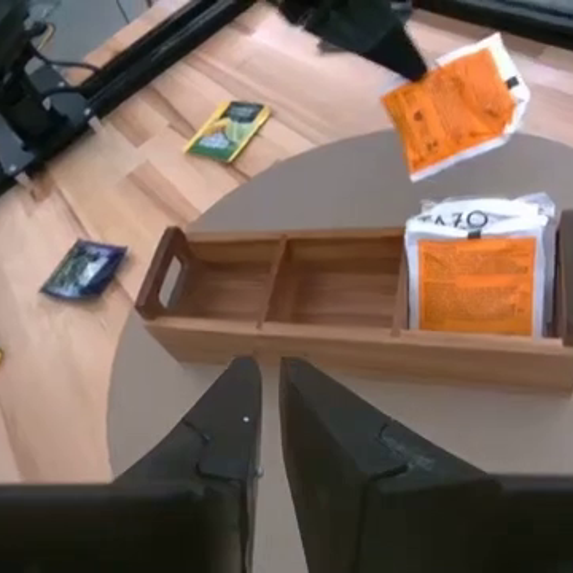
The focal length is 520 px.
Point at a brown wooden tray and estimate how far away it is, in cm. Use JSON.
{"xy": [296, 293], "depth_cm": 34.9}
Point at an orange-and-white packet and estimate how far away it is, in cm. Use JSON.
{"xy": [456, 110], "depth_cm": 31.0}
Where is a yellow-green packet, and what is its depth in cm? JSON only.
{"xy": [225, 134], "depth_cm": 49.9}
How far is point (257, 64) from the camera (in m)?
0.555
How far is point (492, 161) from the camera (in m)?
0.362
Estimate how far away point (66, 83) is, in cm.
65.2
